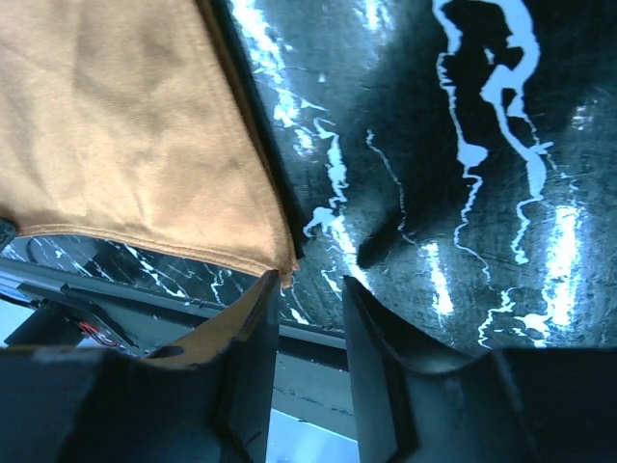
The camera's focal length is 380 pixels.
What's the camera depth reading for the large orange-brown soft cloth napkin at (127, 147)?
Answer: 15.8 centimeters.
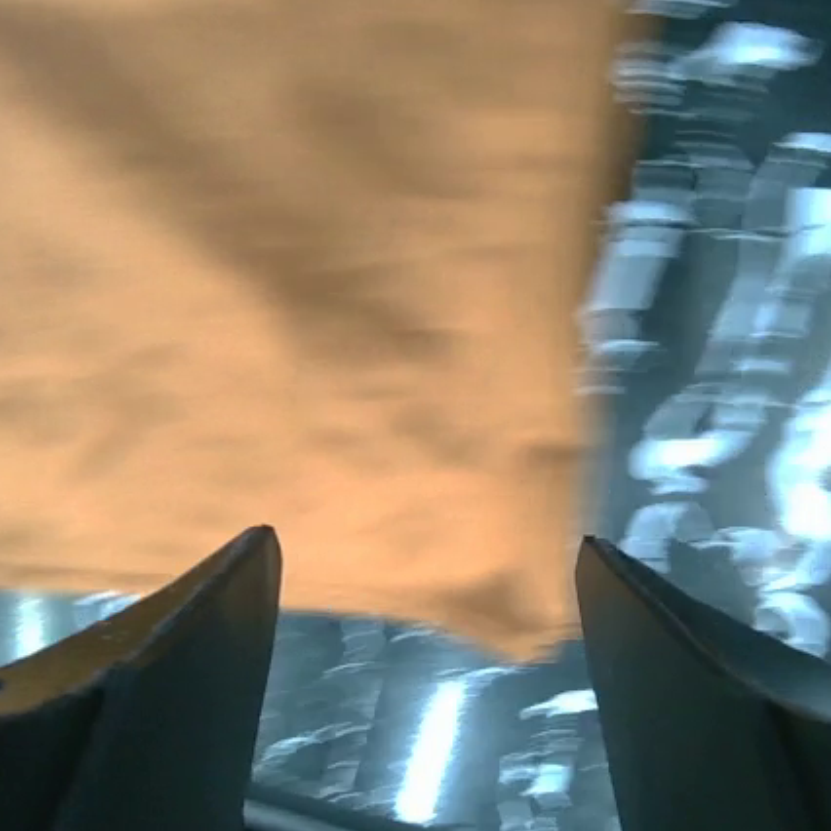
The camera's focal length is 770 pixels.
What's the camera depth reading for the large orange-brown soft cloth napkin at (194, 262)?
Answer: 22.7 centimeters.
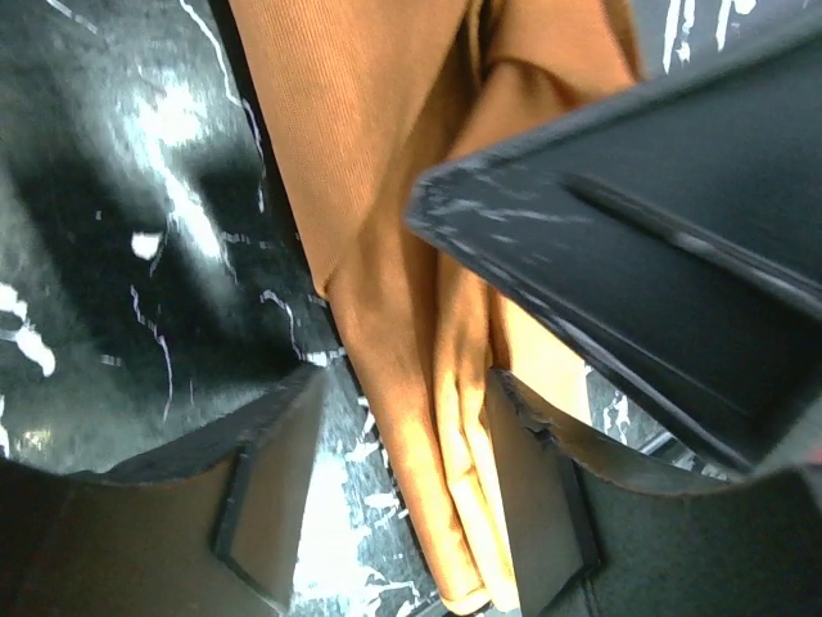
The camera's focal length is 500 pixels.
What's the camera depth reading for the large orange-brown soft cloth napkin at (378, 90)?
Answer: 11.2 centimeters.
